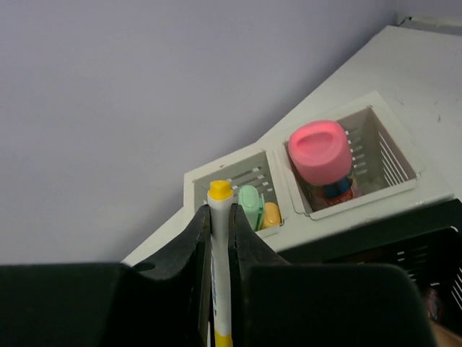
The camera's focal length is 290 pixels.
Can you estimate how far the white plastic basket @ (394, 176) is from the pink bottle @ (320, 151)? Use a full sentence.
The segment joining the pink bottle @ (320, 151) and the white plastic basket @ (394, 176) has a length of 7.1 centimetres.

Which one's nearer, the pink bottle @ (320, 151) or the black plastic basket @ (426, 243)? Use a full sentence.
In the comparison between the pink bottle @ (320, 151) and the black plastic basket @ (426, 243), the closer to the camera is the black plastic basket.

